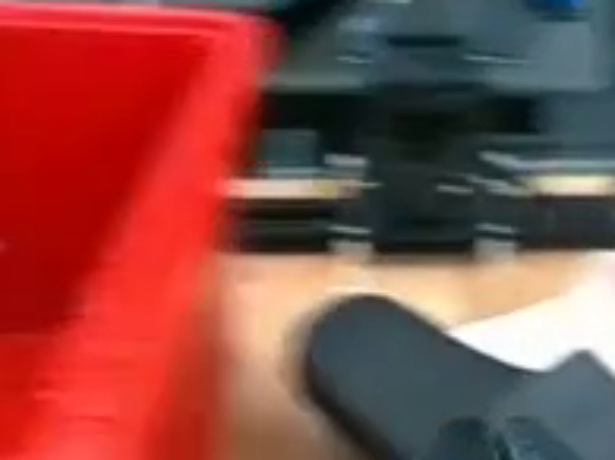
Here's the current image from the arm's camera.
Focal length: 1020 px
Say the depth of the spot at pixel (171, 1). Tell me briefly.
That's 42.6 inches.
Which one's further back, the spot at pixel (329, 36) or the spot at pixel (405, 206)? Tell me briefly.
Farther: the spot at pixel (329, 36)
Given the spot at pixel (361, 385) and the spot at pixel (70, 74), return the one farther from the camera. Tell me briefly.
The spot at pixel (70, 74) is the farther one.
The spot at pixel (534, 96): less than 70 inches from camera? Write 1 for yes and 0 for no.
1
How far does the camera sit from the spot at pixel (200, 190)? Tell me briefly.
12.9 inches from the camera.
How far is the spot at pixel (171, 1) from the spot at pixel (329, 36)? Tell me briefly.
Approximately 7.4 inches.
